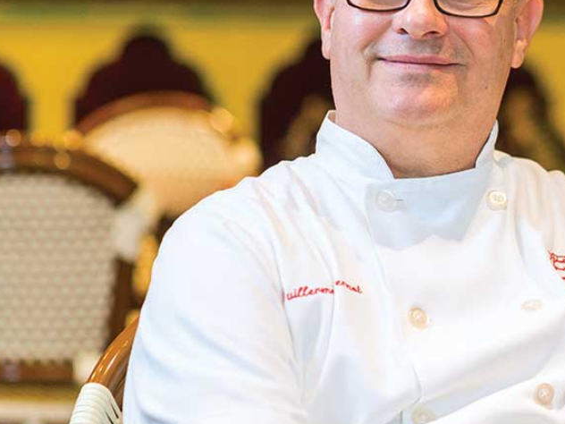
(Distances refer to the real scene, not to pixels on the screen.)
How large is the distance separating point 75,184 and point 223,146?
3.93 feet

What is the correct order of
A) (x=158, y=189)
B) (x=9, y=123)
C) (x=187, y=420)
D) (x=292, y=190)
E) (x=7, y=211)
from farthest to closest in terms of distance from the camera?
(x=9, y=123), (x=158, y=189), (x=7, y=211), (x=292, y=190), (x=187, y=420)

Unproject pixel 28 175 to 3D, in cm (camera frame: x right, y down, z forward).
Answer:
(-48, -7, 272)

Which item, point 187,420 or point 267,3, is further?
point 267,3

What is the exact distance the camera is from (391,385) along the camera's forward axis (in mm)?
1371

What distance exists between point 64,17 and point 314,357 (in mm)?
4488

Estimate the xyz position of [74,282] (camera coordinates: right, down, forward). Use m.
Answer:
(-0.40, 0.14, 2.79)

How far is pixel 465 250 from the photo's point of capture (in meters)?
1.48

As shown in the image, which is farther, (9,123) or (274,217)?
(9,123)

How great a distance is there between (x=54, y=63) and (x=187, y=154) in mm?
1939

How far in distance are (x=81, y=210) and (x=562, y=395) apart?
149 centimetres

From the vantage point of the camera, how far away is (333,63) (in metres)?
1.54

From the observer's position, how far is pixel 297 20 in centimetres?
582

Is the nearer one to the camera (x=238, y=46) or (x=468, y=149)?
(x=468, y=149)

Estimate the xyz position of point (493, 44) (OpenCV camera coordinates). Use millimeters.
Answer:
(226, -180, 1495)

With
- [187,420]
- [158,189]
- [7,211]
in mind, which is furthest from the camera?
[158,189]

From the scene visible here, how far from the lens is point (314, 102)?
16.3ft

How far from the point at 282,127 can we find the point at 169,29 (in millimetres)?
613

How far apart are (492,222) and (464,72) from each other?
17 cm

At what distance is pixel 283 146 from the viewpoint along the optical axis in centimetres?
477

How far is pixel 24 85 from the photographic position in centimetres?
563

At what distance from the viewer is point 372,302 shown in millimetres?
1420

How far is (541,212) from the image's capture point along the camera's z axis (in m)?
1.56
